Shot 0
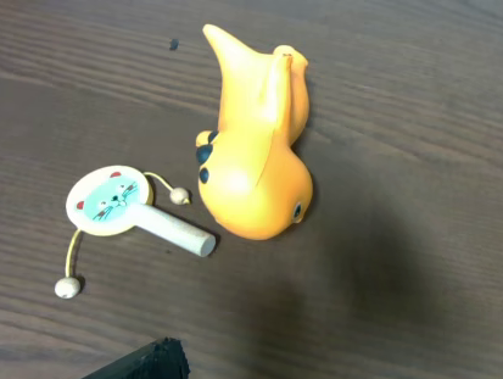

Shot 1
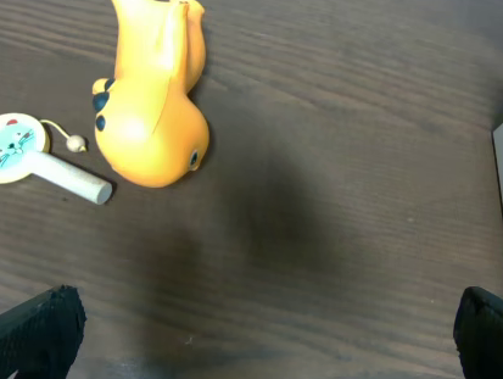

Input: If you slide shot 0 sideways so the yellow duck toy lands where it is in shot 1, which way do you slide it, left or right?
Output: left
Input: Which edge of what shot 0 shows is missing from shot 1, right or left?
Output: left
